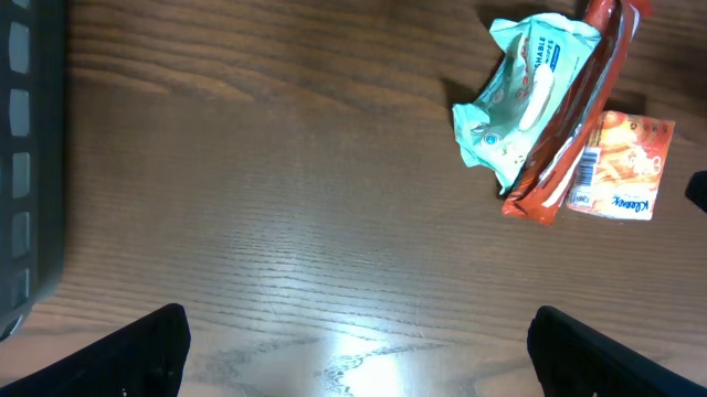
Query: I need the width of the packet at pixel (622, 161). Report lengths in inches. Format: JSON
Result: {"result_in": 2.2}
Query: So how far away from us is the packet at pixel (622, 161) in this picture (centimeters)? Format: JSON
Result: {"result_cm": 25.0}
